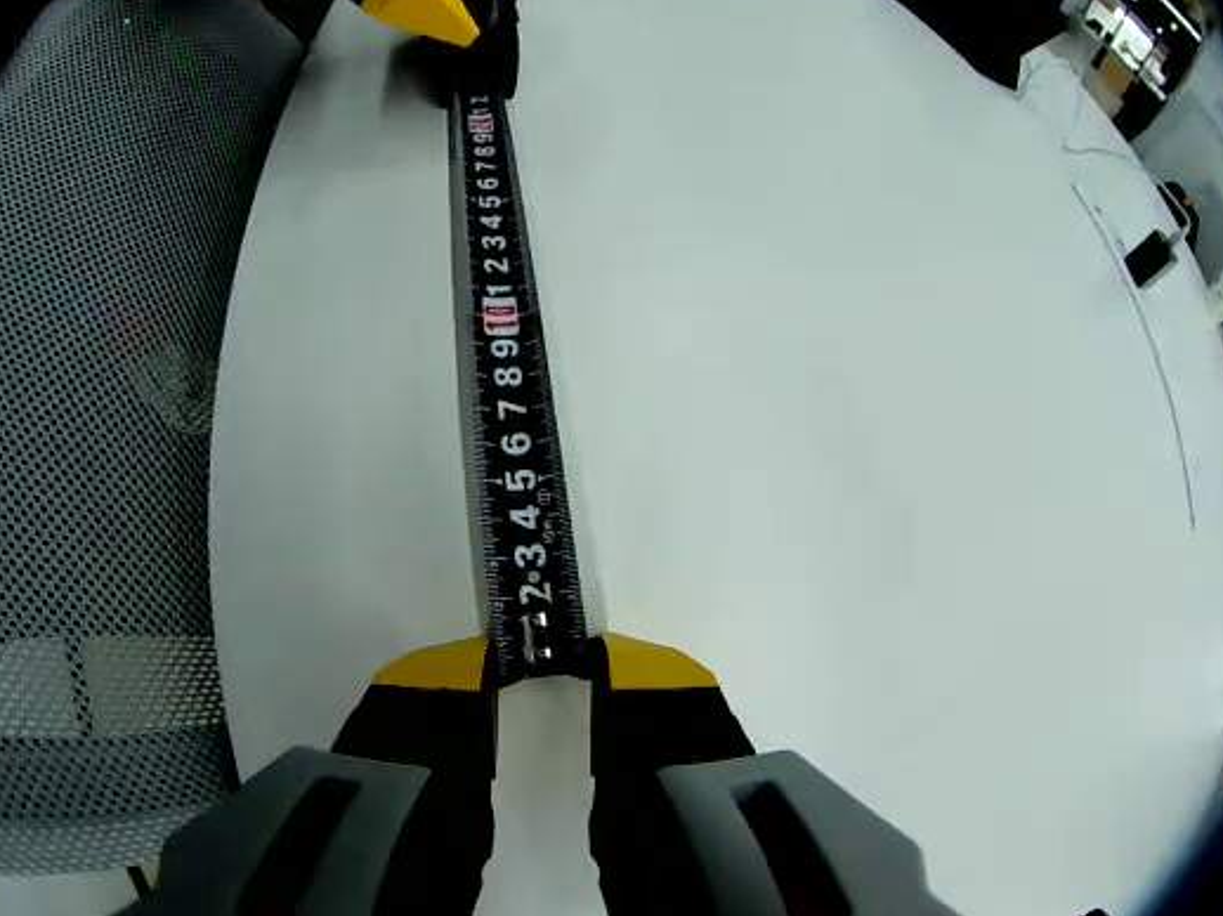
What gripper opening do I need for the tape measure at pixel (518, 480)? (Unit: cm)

2.3 cm

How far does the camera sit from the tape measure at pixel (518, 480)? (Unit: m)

0.123 m

